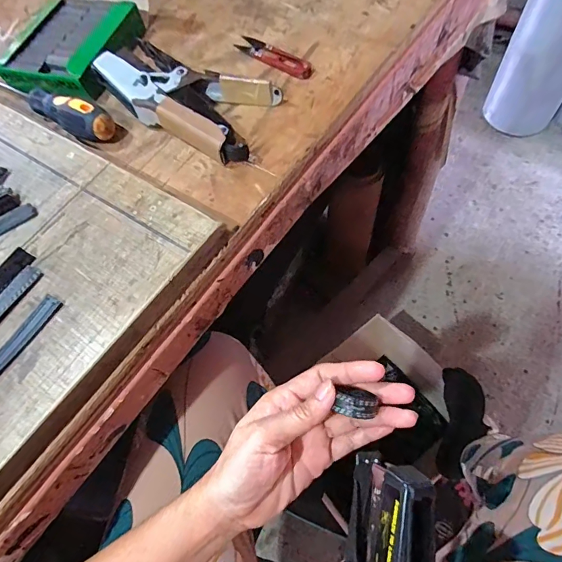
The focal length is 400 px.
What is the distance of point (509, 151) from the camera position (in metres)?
1.393

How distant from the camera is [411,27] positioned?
0.446 meters

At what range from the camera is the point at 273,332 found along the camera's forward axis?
1056 millimetres

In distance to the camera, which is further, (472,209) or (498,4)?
(472,209)

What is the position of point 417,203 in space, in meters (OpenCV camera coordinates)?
(0.319, -0.177, 0.953)

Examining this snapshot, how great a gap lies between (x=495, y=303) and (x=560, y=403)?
0.967ft

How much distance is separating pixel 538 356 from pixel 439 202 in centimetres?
54.3

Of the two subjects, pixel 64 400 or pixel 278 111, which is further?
pixel 278 111

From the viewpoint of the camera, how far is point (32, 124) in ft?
1.321

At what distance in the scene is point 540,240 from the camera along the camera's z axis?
1196mm

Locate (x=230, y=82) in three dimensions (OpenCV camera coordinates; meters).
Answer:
(-0.048, -0.187, 0.403)

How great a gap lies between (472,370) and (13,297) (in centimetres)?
103.3

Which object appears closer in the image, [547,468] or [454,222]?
[547,468]

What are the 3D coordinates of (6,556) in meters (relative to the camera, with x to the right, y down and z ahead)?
(-0.191, 0.193, 0.270)

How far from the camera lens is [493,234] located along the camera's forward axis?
3.996ft

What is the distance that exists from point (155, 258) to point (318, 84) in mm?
249

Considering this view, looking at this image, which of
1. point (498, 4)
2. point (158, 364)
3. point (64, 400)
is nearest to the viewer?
point (64, 400)

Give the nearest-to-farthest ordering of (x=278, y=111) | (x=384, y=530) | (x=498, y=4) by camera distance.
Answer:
(x=384, y=530), (x=278, y=111), (x=498, y=4)

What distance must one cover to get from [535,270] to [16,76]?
1233 millimetres

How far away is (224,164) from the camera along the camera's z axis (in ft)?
1.234

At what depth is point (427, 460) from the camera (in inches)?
30.55

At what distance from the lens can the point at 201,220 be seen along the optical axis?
1.048ft

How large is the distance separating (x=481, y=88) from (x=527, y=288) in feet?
2.623
